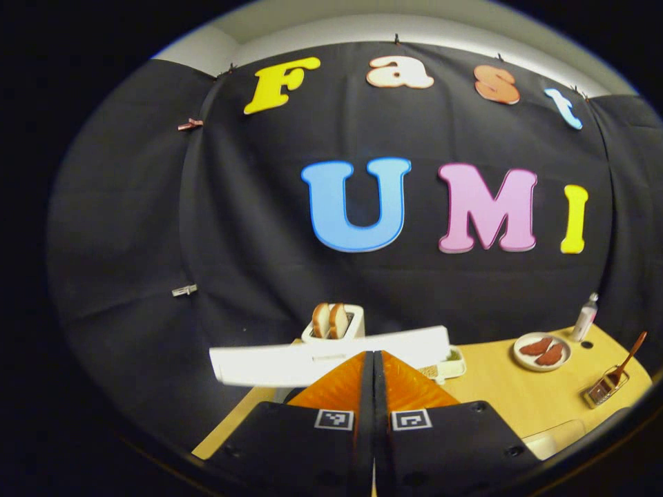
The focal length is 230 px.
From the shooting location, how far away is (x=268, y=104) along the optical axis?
63.9 cm

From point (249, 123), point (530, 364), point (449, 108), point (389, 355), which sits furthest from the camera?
point (249, 123)

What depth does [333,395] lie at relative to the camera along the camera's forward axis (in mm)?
92

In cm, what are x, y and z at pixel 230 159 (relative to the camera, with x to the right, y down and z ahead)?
(-38.8, -36.9, 69.6)

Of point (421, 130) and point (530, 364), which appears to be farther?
point (421, 130)

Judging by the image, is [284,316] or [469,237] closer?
[469,237]

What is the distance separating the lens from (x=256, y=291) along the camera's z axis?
30.30 inches

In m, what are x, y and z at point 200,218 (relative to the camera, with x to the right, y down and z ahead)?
(-0.511, -0.130, 0.739)

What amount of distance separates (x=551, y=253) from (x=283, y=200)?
941 mm

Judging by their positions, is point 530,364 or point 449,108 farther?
point 449,108

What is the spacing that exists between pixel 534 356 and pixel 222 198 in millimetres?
1186

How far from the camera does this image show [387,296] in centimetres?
66.1

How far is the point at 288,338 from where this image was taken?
78.4 cm

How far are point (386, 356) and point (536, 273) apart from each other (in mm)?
730

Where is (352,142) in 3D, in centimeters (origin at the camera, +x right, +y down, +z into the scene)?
(5.2, -36.7, 60.2)

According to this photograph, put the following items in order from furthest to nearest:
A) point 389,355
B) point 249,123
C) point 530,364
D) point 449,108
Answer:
point 249,123, point 449,108, point 530,364, point 389,355

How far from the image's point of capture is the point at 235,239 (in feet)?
2.439

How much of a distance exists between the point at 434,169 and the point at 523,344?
68.9 centimetres

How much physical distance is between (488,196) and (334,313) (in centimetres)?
58.0

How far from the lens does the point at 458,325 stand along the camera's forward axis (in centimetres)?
60.5

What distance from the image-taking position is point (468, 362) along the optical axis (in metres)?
0.458

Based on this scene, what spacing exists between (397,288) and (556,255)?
0.602 metres

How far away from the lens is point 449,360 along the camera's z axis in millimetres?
480
